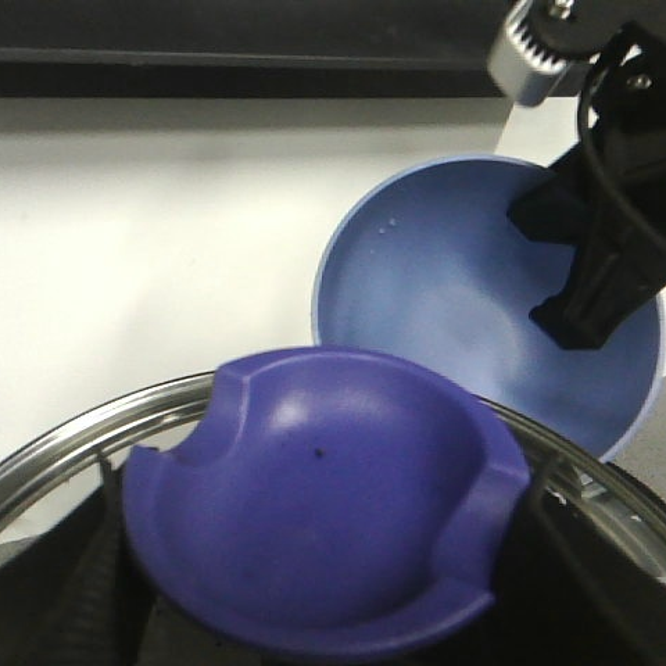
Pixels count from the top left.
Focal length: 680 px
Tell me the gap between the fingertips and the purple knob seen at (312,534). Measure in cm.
Approx. 1.2 centimeters
